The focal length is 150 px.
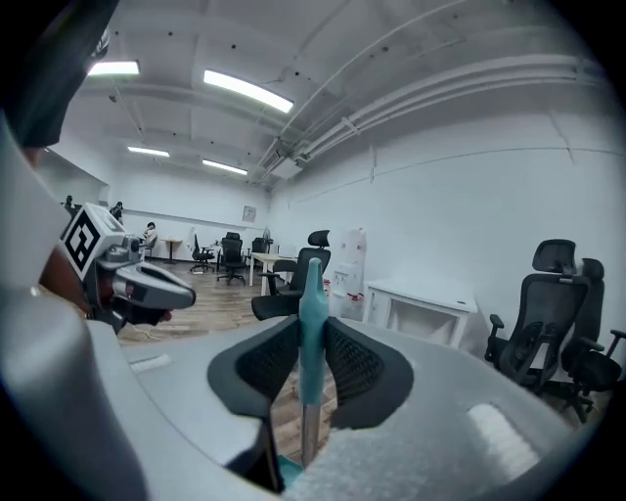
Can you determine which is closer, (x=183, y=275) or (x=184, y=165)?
(x=183, y=275)

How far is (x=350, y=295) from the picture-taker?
1.620 m

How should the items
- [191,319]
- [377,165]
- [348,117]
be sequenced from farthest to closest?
[377,165] → [348,117] → [191,319]

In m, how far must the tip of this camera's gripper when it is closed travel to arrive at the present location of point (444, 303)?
1.081

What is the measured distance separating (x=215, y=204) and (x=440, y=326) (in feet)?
19.347

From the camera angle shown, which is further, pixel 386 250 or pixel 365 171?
pixel 365 171

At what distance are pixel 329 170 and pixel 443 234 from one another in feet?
7.325

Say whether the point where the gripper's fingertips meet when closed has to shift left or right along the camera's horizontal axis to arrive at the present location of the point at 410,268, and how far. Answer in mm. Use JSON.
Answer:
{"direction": "right", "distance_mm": 1041}

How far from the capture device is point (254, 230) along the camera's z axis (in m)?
5.176

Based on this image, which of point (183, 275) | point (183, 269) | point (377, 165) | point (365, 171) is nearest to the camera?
point (377, 165)

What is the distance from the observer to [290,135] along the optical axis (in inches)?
101.66

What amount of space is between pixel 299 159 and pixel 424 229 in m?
2.801

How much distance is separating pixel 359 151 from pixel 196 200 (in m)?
4.826

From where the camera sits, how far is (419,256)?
1.322m

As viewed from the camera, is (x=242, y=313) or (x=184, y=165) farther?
(x=184, y=165)

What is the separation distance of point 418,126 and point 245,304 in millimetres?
3438

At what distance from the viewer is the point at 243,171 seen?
3463 millimetres

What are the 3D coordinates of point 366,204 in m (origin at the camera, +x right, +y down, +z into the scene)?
(0.740, -0.591, 1.923)

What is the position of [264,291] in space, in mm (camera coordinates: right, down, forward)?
(-787, 726, 2295)

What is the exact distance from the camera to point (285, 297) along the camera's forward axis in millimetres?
1459

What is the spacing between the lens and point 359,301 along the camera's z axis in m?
1.605

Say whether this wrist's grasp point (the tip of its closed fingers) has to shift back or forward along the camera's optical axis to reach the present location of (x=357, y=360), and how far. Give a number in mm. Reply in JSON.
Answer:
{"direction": "back", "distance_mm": 39}

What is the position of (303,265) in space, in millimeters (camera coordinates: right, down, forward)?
(-95, 199, 1542)

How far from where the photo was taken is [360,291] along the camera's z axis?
72.46 inches

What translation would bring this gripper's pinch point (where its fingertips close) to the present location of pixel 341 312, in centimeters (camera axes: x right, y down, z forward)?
(35.9, 74.1, 156.5)

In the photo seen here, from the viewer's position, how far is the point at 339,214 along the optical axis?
7.634 feet

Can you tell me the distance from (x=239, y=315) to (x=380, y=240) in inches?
80.74
